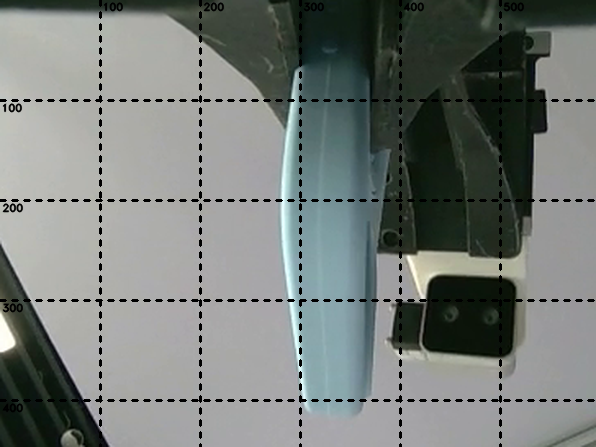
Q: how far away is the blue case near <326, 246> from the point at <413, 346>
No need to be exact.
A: Approximately 0.21 m
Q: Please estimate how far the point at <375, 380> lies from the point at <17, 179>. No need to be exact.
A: Approximately 0.59 m
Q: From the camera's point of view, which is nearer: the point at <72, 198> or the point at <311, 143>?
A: The point at <311, 143>
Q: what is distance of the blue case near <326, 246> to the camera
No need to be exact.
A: Approximately 0.09 m
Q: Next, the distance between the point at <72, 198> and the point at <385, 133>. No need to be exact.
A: Approximately 0.86 m
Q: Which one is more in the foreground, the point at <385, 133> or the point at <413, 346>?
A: The point at <385, 133>
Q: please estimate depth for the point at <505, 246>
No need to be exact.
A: Approximately 0.26 m
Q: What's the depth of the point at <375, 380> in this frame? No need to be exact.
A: Approximately 0.89 m
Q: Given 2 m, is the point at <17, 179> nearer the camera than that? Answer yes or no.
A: Yes
